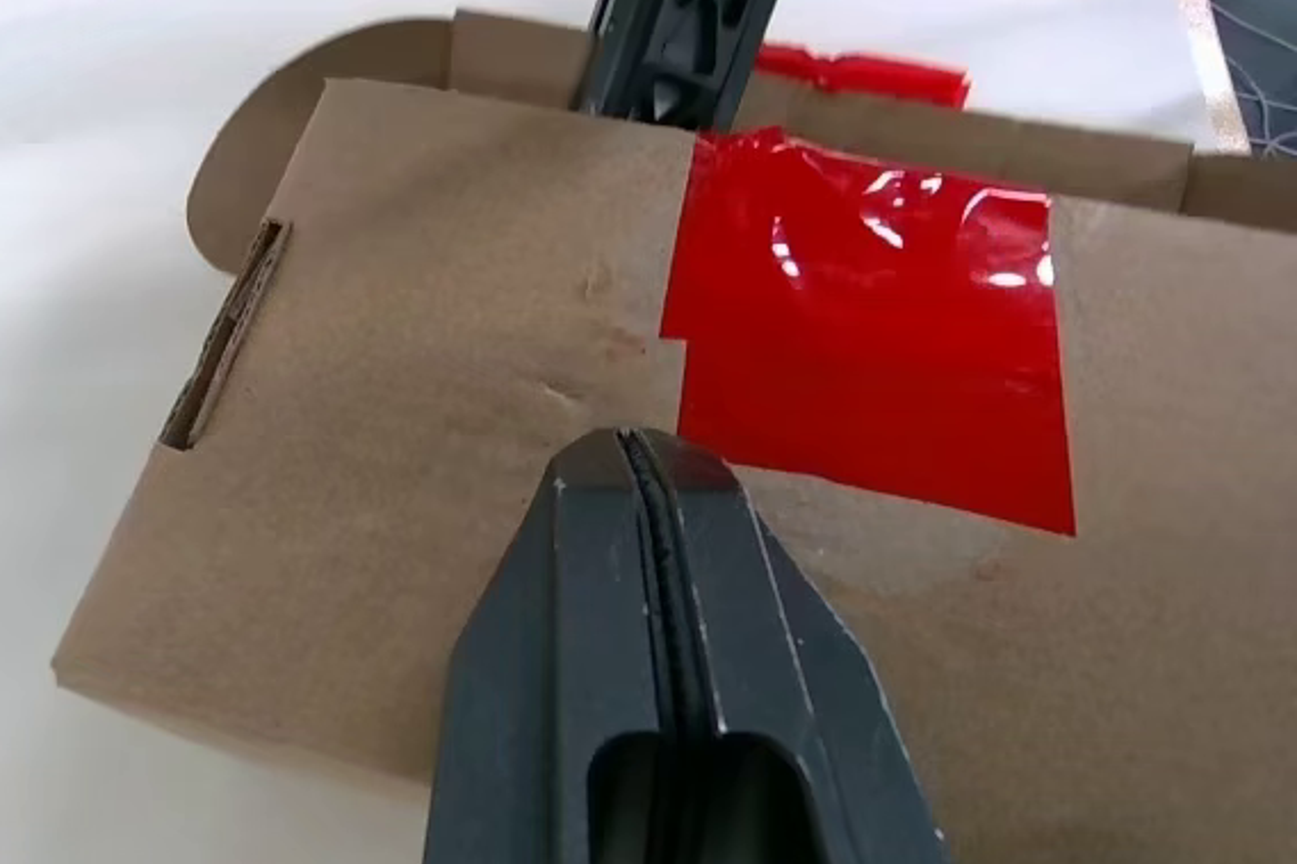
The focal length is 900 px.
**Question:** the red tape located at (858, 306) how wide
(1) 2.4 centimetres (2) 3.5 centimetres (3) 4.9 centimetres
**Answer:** (3)

